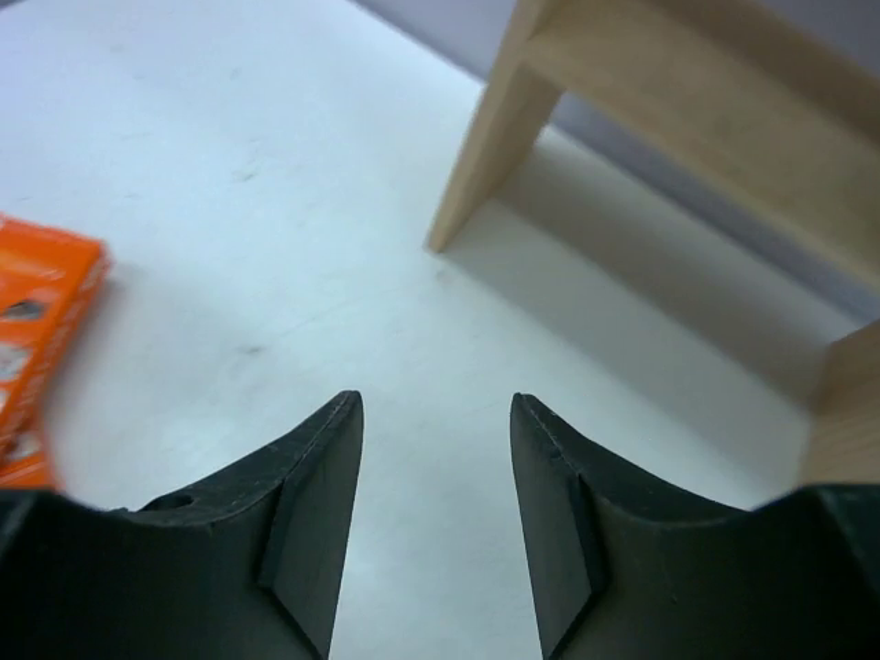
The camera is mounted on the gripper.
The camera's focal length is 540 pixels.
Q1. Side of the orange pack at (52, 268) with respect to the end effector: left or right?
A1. Left.

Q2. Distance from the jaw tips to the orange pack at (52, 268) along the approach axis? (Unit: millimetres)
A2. 169 mm.

